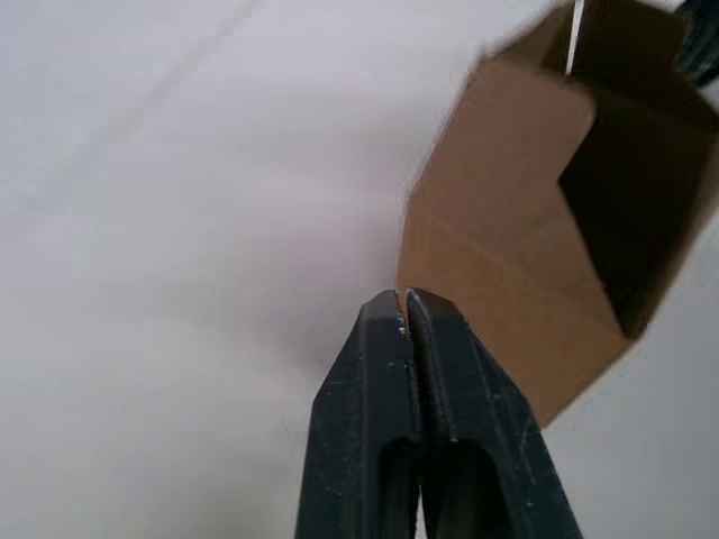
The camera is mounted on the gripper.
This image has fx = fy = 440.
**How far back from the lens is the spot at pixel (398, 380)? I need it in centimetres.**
approximately 6.3 centimetres

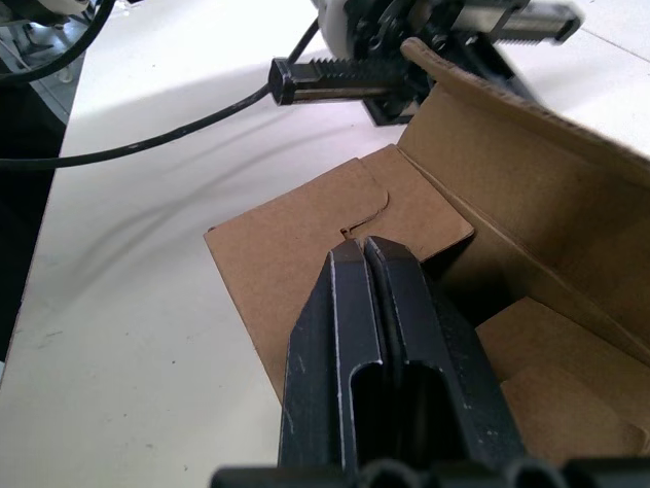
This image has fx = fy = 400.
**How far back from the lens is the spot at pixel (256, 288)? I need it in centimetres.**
approximately 10.6 centimetres

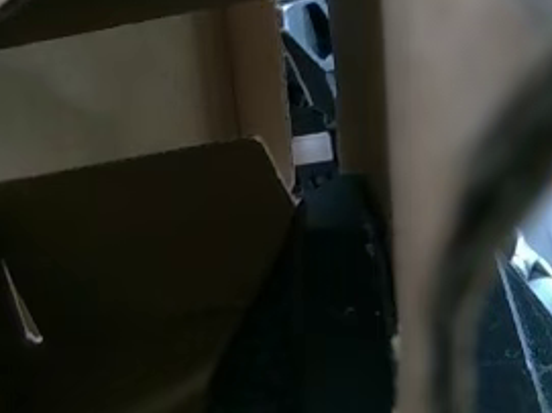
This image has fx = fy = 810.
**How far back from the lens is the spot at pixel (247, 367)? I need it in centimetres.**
approximately 6.8 centimetres

